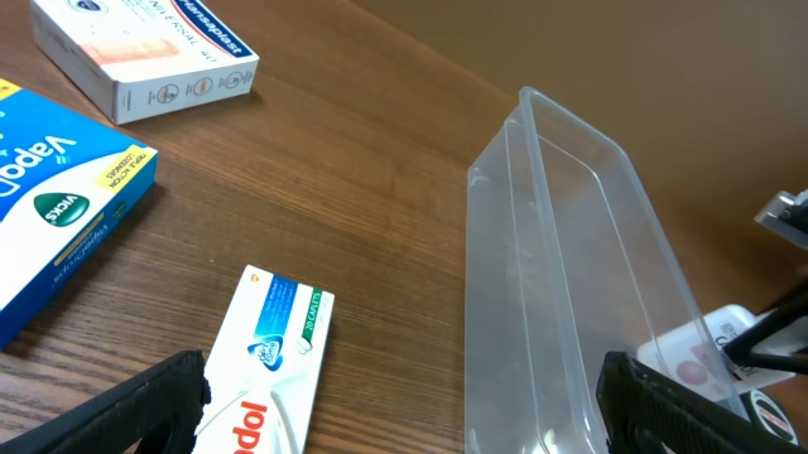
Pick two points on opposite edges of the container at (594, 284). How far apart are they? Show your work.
Real span ≈ 15.8 cm
Edges: (467, 271), (679, 271)
Span in the image = 679 - 467 = 212 px
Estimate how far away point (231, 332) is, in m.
0.191
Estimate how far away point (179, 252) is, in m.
0.225
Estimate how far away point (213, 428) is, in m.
0.166
